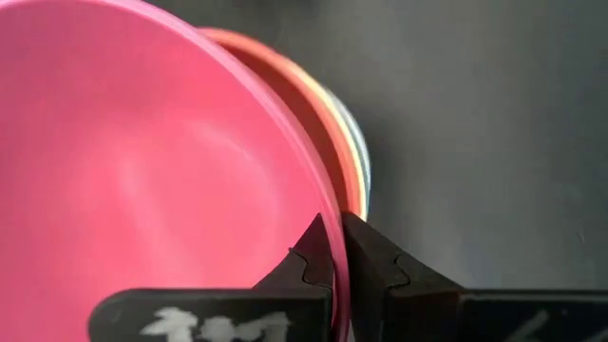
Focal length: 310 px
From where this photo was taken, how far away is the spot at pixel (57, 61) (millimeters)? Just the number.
115
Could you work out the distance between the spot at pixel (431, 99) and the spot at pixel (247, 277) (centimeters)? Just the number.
23.6
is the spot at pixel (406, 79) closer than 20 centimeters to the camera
no
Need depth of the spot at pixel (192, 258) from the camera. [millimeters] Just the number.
148
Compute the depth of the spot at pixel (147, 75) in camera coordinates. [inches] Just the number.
4.8
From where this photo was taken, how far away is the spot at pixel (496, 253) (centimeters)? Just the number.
28.7
